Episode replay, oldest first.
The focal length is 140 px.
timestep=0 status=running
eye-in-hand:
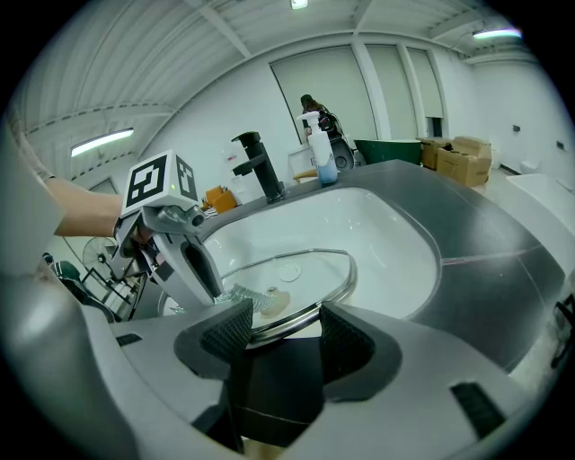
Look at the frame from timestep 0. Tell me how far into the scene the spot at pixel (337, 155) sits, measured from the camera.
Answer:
Approximately 159.8cm
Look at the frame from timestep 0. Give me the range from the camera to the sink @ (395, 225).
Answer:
Approximately 17.4cm
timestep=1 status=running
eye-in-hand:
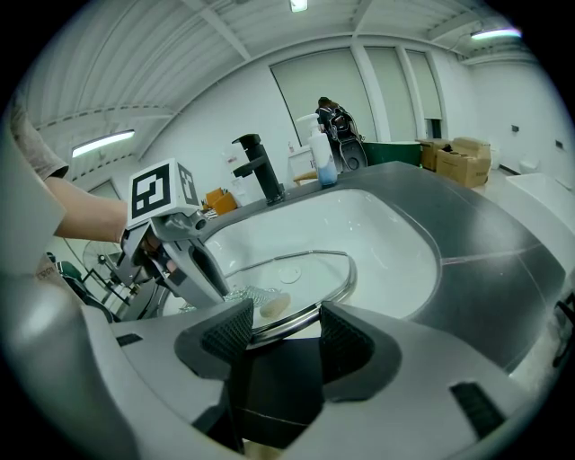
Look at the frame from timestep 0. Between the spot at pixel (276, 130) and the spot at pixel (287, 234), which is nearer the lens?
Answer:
The spot at pixel (287, 234)
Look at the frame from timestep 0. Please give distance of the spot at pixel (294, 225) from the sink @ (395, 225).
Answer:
Approximately 23.3cm
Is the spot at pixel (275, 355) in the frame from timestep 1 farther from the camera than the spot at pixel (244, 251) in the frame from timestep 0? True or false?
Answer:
False
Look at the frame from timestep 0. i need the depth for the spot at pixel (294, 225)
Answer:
Approximately 35.5cm
